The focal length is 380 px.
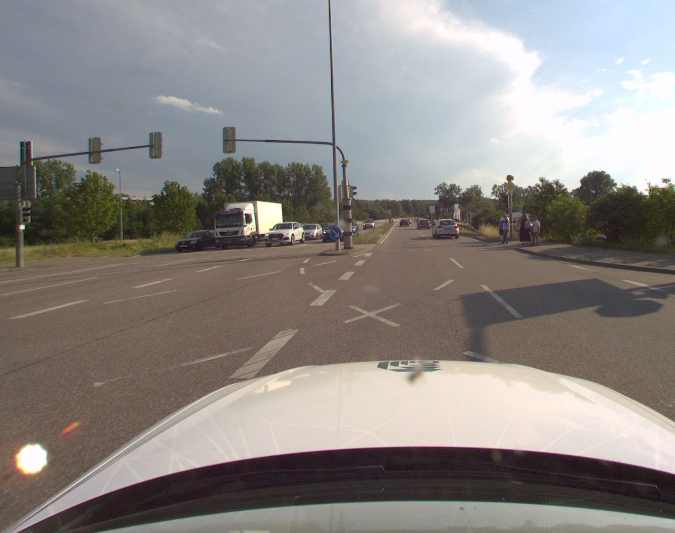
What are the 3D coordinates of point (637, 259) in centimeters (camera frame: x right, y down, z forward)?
(917, -12, 1026)

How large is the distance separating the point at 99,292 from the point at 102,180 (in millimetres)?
42573

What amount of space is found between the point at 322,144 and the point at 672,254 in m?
15.2

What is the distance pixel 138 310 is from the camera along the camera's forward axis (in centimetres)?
757

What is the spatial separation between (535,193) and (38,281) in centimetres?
2642

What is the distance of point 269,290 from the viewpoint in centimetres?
863

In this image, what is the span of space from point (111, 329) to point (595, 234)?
17.8 m

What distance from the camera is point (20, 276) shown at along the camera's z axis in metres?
17.9

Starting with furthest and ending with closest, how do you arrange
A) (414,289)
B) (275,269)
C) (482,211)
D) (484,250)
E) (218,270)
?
(482,211), (484,250), (218,270), (275,269), (414,289)

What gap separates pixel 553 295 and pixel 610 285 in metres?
1.84

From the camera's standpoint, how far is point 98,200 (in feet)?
149

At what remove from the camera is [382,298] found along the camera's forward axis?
7.41m

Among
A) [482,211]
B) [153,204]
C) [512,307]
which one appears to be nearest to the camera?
[512,307]

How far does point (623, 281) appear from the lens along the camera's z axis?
25.5 ft

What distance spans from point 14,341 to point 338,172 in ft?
41.5

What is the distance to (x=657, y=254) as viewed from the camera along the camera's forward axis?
10904mm

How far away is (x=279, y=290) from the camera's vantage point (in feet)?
29.0

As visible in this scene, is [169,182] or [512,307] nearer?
[512,307]

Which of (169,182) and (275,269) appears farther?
(169,182)

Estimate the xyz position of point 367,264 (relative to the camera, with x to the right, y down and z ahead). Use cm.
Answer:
(111, -8, 1287)

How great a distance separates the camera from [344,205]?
58.1 ft

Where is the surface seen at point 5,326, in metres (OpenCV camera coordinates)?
(-5.15, 0.87, 7.25)

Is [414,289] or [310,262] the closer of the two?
[414,289]
